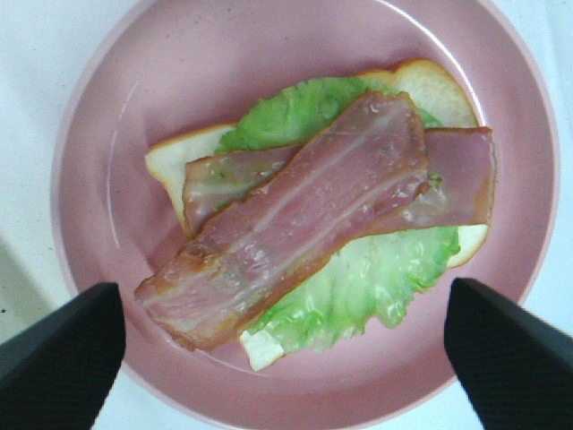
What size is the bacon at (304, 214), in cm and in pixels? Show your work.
Physical size ≈ 13.2 cm
Edge pixels: (163, 327), (420, 122)
Size in the image = sqrt((420 - 163)^2 + (327 - 122)^2) = 329 px
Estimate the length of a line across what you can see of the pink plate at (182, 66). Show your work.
Physical size ≈ 20.8 cm
Edge pixels: (53, 214), (553, 214)
Size in the image = 553 - 53 = 500 px
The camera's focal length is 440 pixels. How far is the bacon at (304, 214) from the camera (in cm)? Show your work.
Distance = focal length * physical size / size in the image = 440 * 13.2 / 329 = 17.7 cm
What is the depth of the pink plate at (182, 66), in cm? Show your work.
Distance = focal length * physical size / size in the image = 440 * 20.8 / 500 = 18.3 cm
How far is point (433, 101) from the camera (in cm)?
18.5
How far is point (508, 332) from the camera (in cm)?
9.3
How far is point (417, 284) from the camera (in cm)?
20.0
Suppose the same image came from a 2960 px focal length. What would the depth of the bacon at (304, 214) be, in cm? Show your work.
Distance = focal length * physical size / size in the image = 2960 * 13.2 / 329 = 118.8 cm
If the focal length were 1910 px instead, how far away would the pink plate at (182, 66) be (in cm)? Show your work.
Distance = focal length * physical size / size in the image = 1910 * 20.8 / 500 = 79.5 cm
